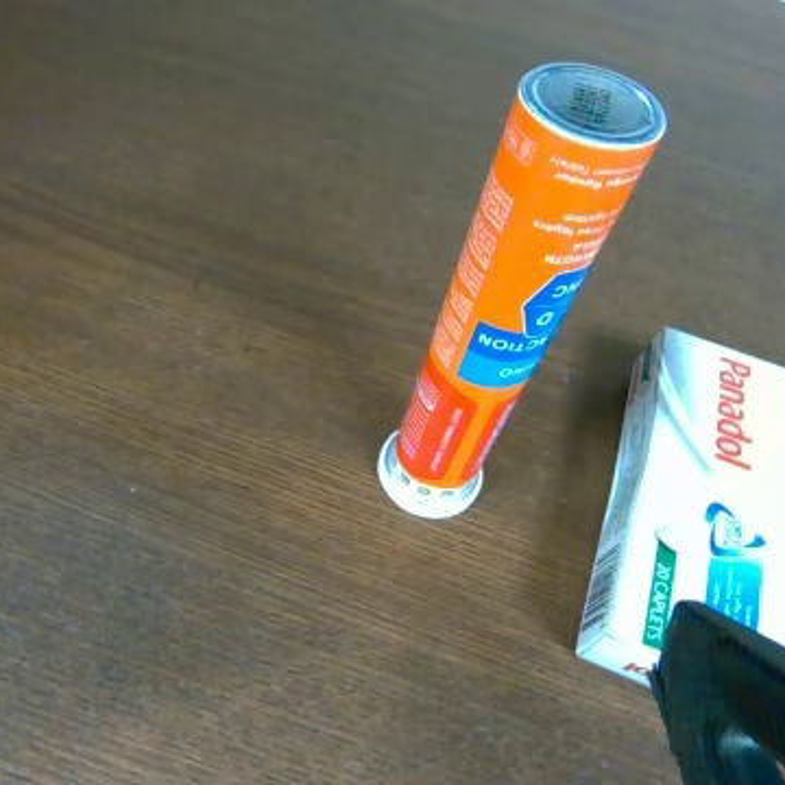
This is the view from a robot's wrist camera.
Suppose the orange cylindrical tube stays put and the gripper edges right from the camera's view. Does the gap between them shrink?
Yes.

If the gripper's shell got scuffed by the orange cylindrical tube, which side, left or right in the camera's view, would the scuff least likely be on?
Left.

